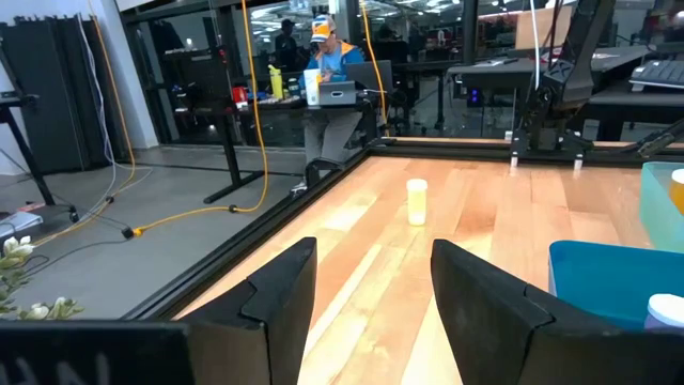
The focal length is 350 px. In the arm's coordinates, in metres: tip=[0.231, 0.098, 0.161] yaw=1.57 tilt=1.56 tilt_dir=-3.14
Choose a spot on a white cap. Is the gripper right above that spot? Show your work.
White cap: at (666, 304)
Spot straight below the gripper: below the image
Offset right in the image ≈ 0.195 m
Offset up in the image ≈ 0.092 m
Image right, in the arm's axes = (cos(yaw), sin(yaw)) = (cos(1.57), sin(1.57)) = (0.001, 1.000)
Image up, in the arm's axes = (-sin(yaw), cos(yaw)) = (-1.000, 0.001)
Move = offset right × image right + offset up × image up = 0.195 × (0.001, 1.000) + 0.092 × (-1.000, 0.001) = (-0.092, 0.195) m
New position = tip + move = (0.231, 0.098) + (-0.092, 0.195) = (0.139, 0.293) m
Distance to move = √((-0.092)² + 0.195²) = 0.216 m
Lined up (within 0.02 m)? 0.216 ≥ 0.02, so no
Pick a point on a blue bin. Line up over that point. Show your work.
Blue bin: at (606, 277)
Spot straight below the gripper: below the image
Offset right in the image ≈ 0.205 m
Offset up in the image ≈ 0.155 m
Image right, in the arm's axes = (cos(yaw), sin(yaw)) = (cos(1.57), sin(1.57)) = (0.001, 1.000)
Image up, in the arm's axes = (-sin(yaw), cos(yaw)) = (-1.000, 0.001)
Move = offset right × image right + offset up × image up = 0.205 × (0.001, 1.000) + 0.155 × (-1.000, 0.001) = (-0.155, 0.205) m
New position = tip + move = (0.231, 0.098) + (-0.155, 0.205) = (0.076, 0.303) m
Distance to move = √((-0.155)² + 0.205²) = 0.257 m
Already lined up (within 0.02 m)? 0.257 ≥ 0.02, so no
